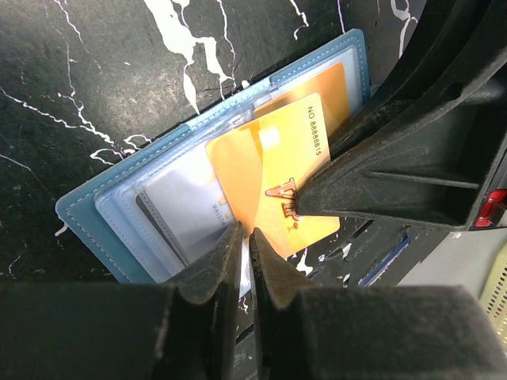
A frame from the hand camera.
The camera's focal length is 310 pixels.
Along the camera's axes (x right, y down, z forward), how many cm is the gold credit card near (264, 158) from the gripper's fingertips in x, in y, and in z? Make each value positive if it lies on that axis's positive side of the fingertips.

(0.9, -3.4, -1.0)

